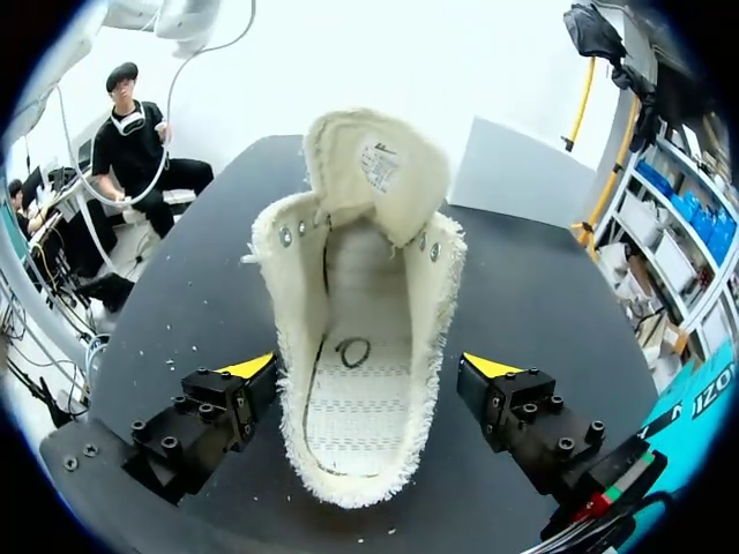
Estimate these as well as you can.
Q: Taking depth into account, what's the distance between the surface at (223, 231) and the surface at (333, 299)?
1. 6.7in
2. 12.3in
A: 1
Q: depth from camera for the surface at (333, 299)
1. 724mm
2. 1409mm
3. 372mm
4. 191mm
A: 4
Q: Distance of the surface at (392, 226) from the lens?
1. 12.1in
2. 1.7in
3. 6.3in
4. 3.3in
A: 3
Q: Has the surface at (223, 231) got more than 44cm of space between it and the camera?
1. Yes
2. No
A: 2
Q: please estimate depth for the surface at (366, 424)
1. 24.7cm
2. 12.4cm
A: 2
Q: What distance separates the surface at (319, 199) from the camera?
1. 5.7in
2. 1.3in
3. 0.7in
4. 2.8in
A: 1
